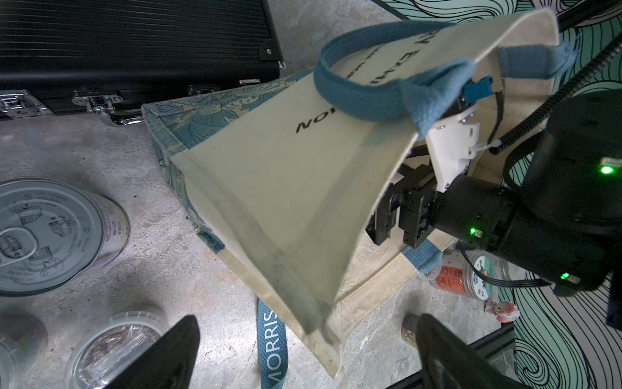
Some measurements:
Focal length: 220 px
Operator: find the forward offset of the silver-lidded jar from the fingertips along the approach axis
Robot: 6.7 cm
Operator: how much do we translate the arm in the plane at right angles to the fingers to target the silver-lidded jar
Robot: 17.3 cm left; 0.2 cm up
